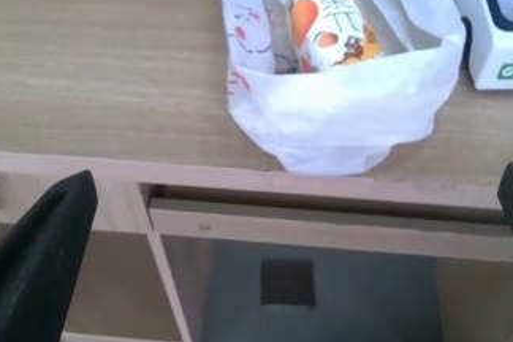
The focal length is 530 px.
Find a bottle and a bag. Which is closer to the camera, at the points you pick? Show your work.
Bottle: at (336, 40), depth ≈ 41.8 cm
Bag: at (330, 117), depth ≈ 37.0 cm
Comparison: 37.0 < 41.8
Answer: bag
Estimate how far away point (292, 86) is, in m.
0.356
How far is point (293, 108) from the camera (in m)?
0.366
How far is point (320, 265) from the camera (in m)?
1.155
